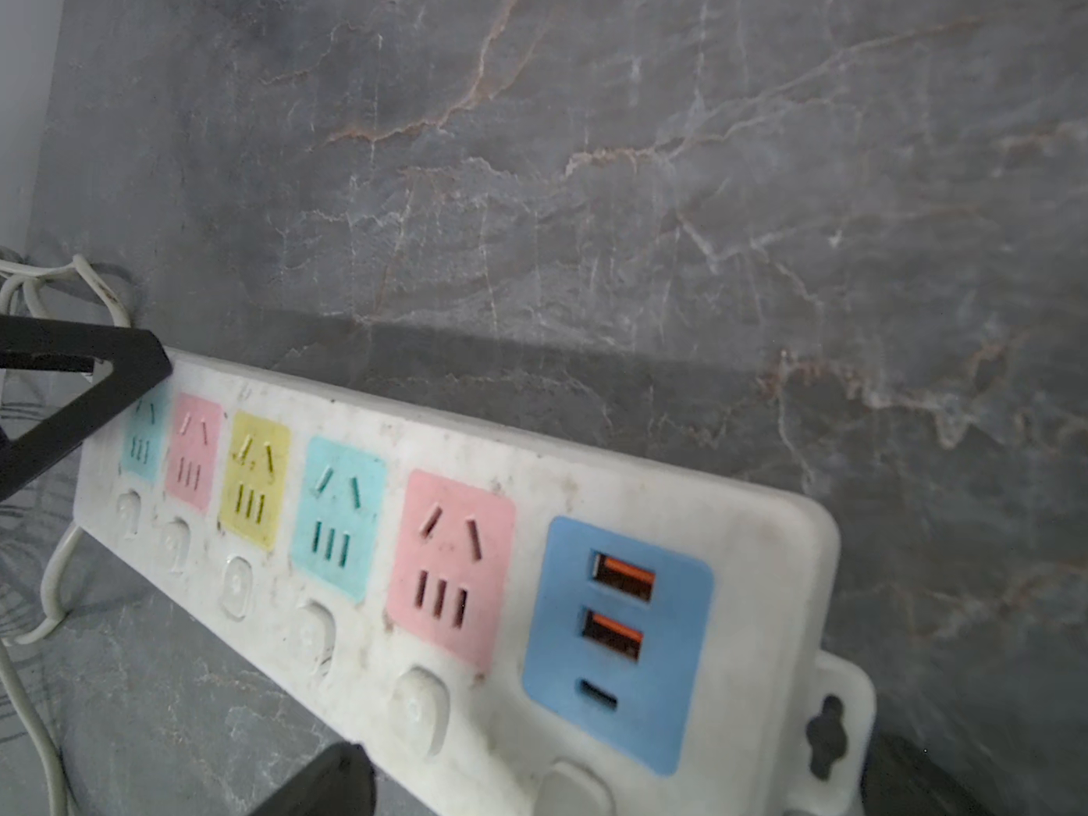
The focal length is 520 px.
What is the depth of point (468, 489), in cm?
10.6
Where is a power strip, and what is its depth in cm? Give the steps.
Location: (539, 613)
Edges: (426, 803), (514, 430)
Size in the image = √((514 − 426)² + (803 − 430)²) = 383 px
True size ≈ 7.1 cm
Distance = focal length × true size ÷ size in the image = 520 × 7.1 ÷ 383 = 9.6 cm
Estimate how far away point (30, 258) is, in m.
0.39
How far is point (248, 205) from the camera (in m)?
0.23
